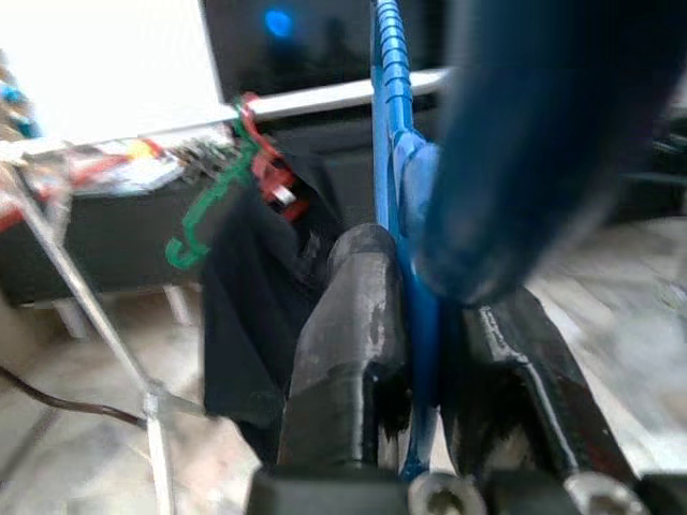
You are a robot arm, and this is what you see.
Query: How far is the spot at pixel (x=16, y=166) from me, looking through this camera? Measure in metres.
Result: 0.626 metres
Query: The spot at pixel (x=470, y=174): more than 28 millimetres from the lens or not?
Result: yes
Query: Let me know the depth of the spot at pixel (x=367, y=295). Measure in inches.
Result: 2.9 inches
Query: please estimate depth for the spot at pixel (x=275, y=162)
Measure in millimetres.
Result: 616 millimetres
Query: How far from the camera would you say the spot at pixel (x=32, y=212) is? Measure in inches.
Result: 25.6 inches
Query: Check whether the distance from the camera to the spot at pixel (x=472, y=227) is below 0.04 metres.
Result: no
